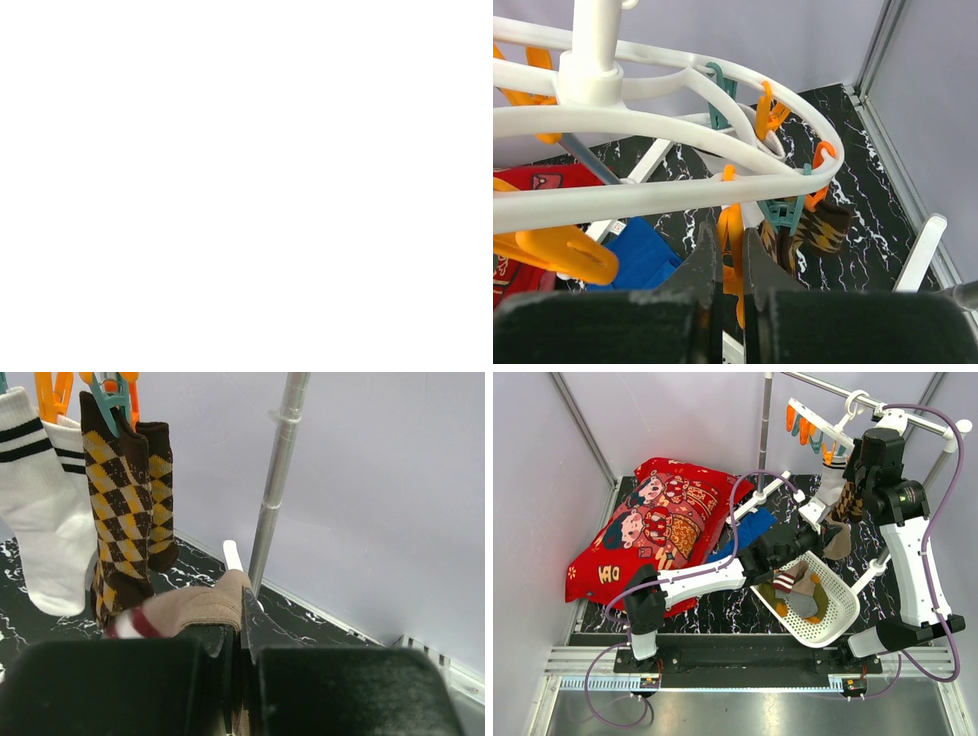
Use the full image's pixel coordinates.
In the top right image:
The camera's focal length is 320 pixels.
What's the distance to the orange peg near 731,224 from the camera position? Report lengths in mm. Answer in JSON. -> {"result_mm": 125}
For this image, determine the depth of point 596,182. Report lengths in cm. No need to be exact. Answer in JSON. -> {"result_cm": 63}
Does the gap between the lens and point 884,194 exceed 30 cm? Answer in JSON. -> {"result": true}
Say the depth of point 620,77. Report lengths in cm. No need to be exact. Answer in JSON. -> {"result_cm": 13}
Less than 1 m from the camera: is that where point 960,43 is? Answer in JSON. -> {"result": true}
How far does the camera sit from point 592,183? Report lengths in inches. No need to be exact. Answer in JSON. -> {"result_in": 25}
